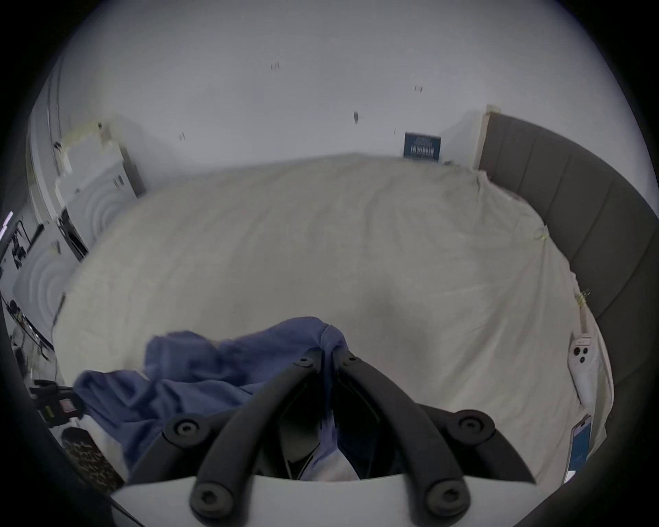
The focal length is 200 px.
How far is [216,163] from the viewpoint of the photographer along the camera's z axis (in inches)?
36.43

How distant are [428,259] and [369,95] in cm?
77.7

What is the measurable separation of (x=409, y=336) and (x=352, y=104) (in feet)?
3.001

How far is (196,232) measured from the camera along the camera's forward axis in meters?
0.530

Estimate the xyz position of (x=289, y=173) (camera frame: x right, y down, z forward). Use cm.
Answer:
(-18.6, -41.4, 82.1)

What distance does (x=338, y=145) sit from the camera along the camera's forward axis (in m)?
0.818

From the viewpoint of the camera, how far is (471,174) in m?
0.705

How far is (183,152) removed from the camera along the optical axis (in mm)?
875

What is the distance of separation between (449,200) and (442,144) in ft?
1.470

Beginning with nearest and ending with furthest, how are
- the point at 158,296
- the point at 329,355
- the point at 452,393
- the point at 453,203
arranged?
1. the point at 329,355
2. the point at 452,393
3. the point at 158,296
4. the point at 453,203

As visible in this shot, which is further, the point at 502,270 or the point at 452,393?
the point at 502,270

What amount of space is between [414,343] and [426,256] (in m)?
0.192

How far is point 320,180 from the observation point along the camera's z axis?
0.726 m

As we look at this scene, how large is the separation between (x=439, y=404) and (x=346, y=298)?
0.730 feet

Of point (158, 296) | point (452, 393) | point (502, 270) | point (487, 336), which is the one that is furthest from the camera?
point (158, 296)

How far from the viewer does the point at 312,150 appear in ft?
2.791

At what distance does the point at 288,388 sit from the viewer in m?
0.067

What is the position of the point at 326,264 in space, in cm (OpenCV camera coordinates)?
(-0.6, 0.0, 38.8)

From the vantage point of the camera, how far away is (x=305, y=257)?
1.332 feet

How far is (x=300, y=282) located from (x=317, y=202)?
315 mm

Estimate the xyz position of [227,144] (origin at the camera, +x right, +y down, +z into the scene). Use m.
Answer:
(-0.560, -0.657, 0.844)

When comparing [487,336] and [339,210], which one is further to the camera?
[339,210]

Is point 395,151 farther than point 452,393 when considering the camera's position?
Yes
